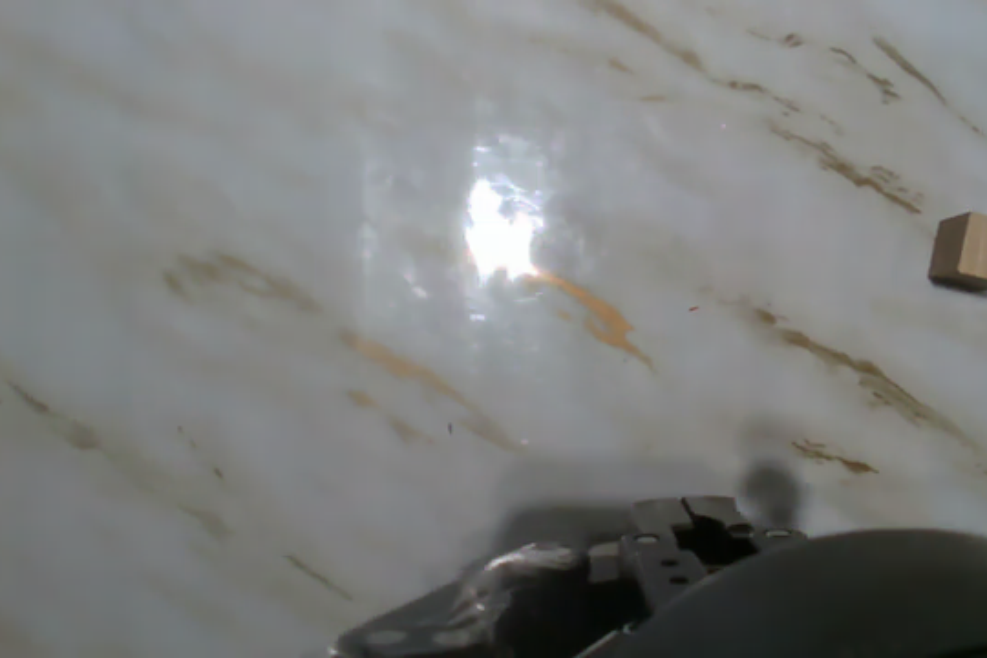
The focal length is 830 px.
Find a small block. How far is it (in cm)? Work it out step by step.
Location: (976, 254)
Edge pixels: (970, 287), (984, 215)
Span in the image = √((984 - 970)² + (287 - 215)²) = 73 px
Real span ≈ 3.5 cm
Depth = focal length · real span / span in the image = 830 · 3.5 / 73 = 39.8 cm
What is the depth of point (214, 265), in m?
0.409
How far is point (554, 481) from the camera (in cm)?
41.3
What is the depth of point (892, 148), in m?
0.426
